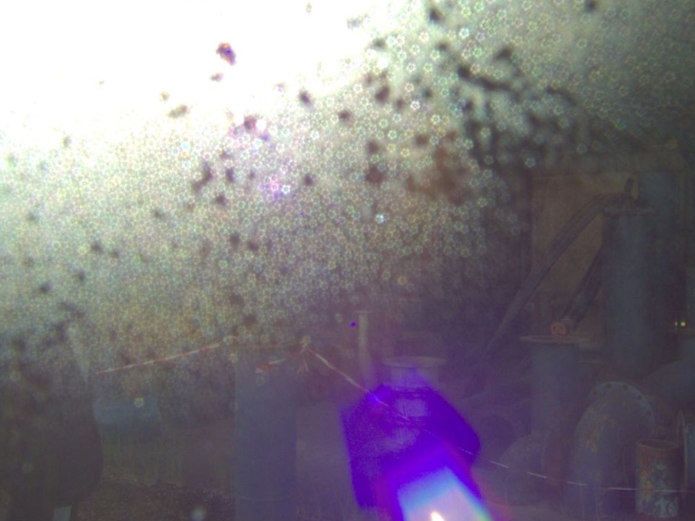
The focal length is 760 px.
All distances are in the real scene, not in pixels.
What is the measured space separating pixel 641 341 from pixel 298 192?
54.6ft

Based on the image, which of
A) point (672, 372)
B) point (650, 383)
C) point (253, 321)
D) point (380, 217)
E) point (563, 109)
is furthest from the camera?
point (380, 217)

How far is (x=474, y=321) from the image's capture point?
13.1 metres

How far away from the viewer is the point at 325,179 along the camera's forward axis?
71.2 feet

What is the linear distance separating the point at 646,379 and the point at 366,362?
10.6ft

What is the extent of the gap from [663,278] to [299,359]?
11.9ft

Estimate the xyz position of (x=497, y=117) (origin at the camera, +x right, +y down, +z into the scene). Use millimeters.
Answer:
(3142, -2879, 15981)

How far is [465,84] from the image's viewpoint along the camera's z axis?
14.1 m

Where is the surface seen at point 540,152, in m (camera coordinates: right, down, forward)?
(4.63, -2.48, 18.34)

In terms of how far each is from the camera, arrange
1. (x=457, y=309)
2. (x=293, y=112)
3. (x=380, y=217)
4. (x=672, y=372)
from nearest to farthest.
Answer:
(x=672, y=372) → (x=457, y=309) → (x=293, y=112) → (x=380, y=217)

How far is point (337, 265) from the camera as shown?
19.1 meters

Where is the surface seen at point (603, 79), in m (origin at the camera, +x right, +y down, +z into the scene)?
(4.46, -3.04, 13.37)

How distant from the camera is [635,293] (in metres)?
6.20

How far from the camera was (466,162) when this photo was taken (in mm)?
19402

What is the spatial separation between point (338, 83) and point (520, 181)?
630 cm

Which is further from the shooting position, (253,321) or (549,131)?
(549,131)

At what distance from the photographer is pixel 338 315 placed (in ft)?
31.9

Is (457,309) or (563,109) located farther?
(563,109)

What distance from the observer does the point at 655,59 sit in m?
11.6

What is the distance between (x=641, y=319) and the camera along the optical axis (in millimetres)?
6159

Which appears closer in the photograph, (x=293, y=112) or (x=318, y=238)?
(x=293, y=112)

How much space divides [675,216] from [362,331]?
4379mm

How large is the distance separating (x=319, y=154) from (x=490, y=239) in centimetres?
500
